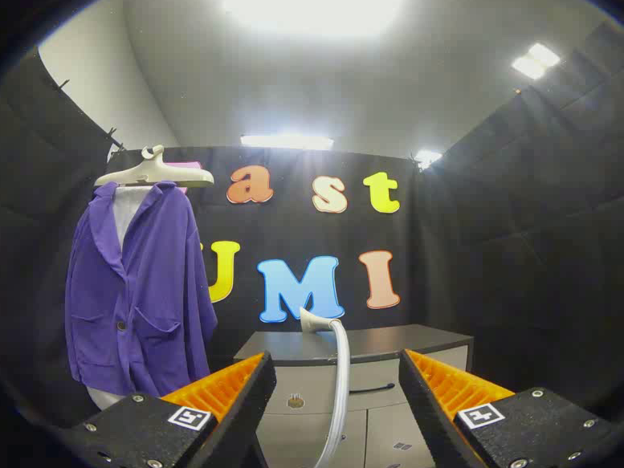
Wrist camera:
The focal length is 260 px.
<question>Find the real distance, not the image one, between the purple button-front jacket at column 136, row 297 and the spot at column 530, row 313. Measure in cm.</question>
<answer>Somewhere around 105.3 cm.</answer>
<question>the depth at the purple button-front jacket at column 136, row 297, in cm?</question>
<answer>44.2 cm, roughly.</answer>
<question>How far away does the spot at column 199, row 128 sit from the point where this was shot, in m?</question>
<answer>That's 2.920 m.</answer>
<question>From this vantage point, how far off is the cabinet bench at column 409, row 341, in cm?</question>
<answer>I'd say 53.1 cm.</answer>
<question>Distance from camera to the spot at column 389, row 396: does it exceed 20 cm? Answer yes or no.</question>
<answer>yes</answer>
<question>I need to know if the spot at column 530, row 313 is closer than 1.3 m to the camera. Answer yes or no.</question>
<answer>yes</answer>
